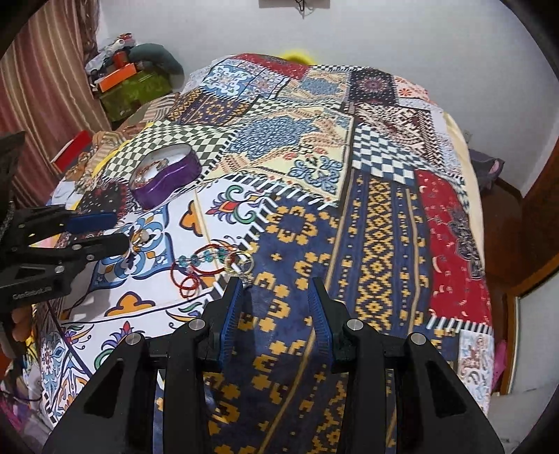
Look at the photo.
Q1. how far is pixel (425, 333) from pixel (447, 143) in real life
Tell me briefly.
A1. About 43.7 centimetres apart.

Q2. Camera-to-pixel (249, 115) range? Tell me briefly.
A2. 41.4 centimetres.

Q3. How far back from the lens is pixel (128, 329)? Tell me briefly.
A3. Depth: 10.7 centimetres.

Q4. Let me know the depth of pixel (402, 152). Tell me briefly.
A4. It's 27.8 centimetres away.

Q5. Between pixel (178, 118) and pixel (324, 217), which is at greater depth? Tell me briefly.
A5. Farther: pixel (178, 118)

